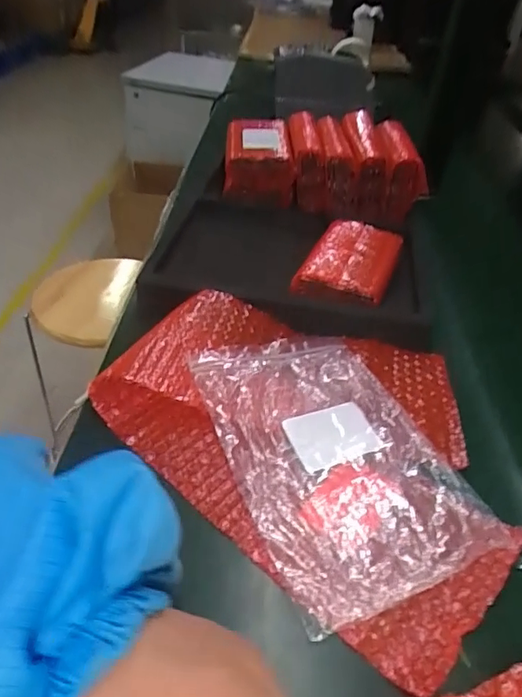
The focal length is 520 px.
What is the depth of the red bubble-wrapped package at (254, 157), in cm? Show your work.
Endpoints: (259, 119), (259, 201)
Real size ≈ 11.6 cm
Apparent size = 201 - 119 = 82 px
Depth = focal length · real size / apparent size = 520 · 11.6 / 82 = 73.6 cm
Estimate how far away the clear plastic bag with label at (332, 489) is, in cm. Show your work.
Endpoints: (277, 340), (411, 597)
Real size ≈ 22.4 cm
Apparent size = √((411 - 277)² + (597 - 340)²) = 290 px
Depth = focal length · real size / apparent size = 520 · 22.4 / 290 = 40.2 cm
